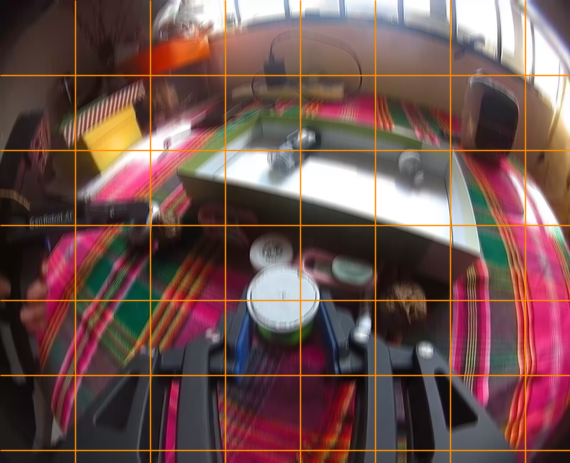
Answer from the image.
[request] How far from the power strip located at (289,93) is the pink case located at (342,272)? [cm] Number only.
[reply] 43.7
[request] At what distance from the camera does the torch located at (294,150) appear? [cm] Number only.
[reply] 20.5
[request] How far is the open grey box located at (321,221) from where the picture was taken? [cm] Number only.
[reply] 13.9
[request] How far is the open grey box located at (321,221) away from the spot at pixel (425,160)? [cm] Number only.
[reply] 16.5
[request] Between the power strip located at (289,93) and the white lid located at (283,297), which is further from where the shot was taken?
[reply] power strip
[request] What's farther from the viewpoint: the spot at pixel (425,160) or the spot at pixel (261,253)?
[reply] spot at pixel (425,160)
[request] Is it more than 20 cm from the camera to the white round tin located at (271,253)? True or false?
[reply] false
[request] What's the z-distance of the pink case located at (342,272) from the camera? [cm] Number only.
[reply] 11.5
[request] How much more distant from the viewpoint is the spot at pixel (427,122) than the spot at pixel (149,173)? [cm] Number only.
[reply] 4.7
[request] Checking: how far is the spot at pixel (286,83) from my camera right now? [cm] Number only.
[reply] 41.9
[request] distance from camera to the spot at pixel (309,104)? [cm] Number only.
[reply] 36.9
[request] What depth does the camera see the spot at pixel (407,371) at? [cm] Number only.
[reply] 6.1
